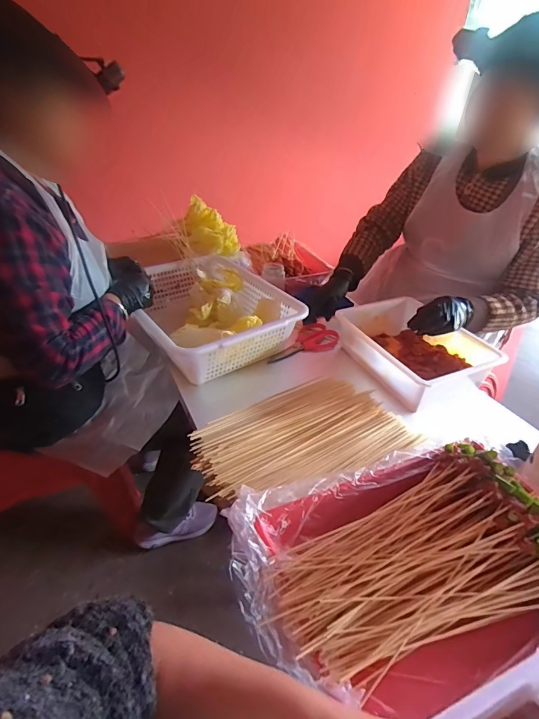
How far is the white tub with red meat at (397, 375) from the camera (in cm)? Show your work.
Endpoints: (340, 310), (467, 392)
Physical size ~ 35.0 cm
Size in the image = sqrt((467 - 340)**2 + (392 - 310)**2) = 151 px
Focal length ~ 380 px
Distance from the camera = focal length * physical size / size in the image = 380 * 35.0 / 151 = 88.1 cm
